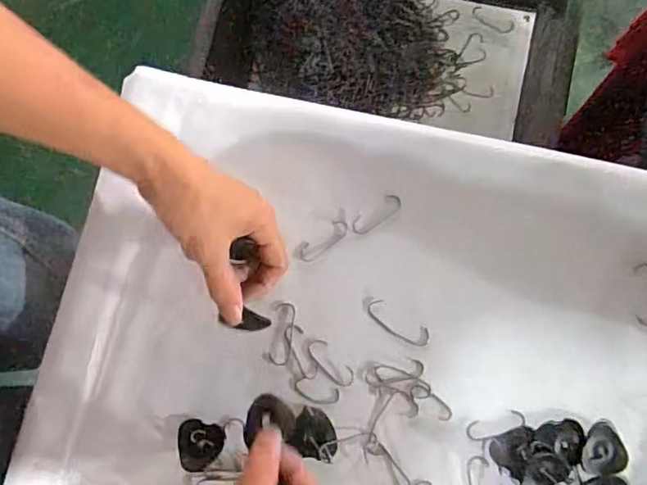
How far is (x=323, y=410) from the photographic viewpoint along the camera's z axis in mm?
431

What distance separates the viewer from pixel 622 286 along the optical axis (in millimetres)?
440

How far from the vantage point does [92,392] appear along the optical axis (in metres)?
0.435

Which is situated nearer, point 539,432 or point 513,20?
point 539,432

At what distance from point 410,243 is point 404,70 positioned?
27.5 centimetres

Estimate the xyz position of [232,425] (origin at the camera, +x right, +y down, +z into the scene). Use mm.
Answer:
(-66, 133, 432)

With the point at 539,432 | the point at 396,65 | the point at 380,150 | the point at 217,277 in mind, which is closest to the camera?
the point at 217,277

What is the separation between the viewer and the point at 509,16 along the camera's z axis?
0.653 metres

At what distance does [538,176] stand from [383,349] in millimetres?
177

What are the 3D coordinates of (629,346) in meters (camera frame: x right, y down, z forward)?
(0.222, 0.075, 0.432)

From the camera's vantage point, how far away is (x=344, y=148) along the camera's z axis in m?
0.459

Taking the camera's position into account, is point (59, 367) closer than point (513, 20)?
Yes

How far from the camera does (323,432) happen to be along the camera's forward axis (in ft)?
1.401

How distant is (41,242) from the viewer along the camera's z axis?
19.32 inches

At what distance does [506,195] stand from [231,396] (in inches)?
10.02

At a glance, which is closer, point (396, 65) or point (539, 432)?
point (539, 432)

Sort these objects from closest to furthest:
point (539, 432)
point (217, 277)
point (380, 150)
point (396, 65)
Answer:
point (217, 277), point (539, 432), point (380, 150), point (396, 65)

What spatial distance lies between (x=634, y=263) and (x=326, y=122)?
255 millimetres

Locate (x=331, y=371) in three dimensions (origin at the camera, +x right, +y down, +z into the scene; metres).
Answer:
(0.006, 0.094, 0.435)

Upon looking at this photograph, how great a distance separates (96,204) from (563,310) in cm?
35.9

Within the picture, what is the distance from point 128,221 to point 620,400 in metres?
0.382

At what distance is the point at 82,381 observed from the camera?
0.435 meters

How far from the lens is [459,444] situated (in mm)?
424
